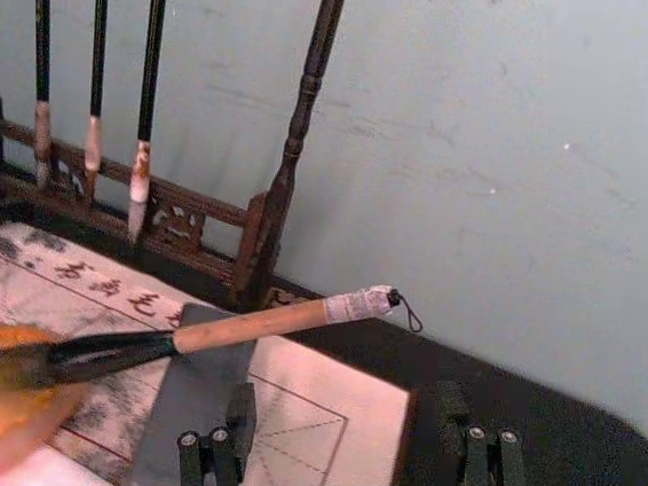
how far past the point at (34, 391) is the point at (127, 236), depth-wise
In cm, please. Just the number.

10.4

What distance separates the point at (28, 114) from the camera? In cm, please. Just the number.

49.0

From the camera's point of view, which is nearer: the point at (362, 383) or the point at (18, 77)?

point at (362, 383)

